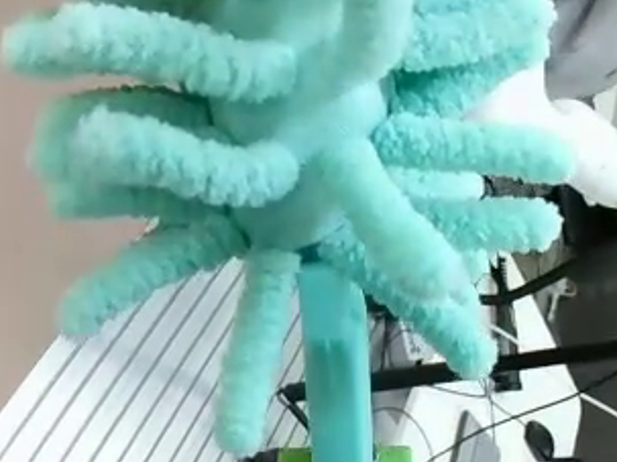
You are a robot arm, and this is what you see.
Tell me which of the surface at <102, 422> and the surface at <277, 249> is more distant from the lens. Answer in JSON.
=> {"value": "surface at <102, 422>"}
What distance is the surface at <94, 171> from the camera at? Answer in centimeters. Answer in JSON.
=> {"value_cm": 9.2}
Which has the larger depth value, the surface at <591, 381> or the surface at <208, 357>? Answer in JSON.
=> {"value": "surface at <591, 381>"}
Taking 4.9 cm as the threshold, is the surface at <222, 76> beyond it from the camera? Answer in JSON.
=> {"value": true}
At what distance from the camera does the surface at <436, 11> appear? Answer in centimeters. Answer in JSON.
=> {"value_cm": 10.8}
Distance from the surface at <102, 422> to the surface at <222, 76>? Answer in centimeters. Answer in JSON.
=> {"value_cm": 75.8}
